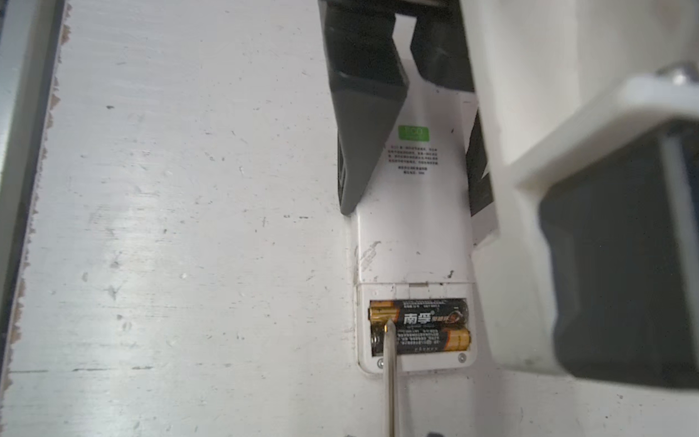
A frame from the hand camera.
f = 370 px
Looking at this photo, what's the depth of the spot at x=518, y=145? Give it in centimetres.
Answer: The spot at x=518, y=145 sits about 6.8 cm away.
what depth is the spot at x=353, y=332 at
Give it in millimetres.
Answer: It's about 162 mm away.
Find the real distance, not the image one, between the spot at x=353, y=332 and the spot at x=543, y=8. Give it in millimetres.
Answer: Just about 129 mm.
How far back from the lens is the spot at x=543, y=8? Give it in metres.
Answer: The depth is 0.074 m.
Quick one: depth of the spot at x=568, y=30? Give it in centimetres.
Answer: Looks like 7.2 cm.
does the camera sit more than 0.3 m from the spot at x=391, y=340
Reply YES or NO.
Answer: NO.
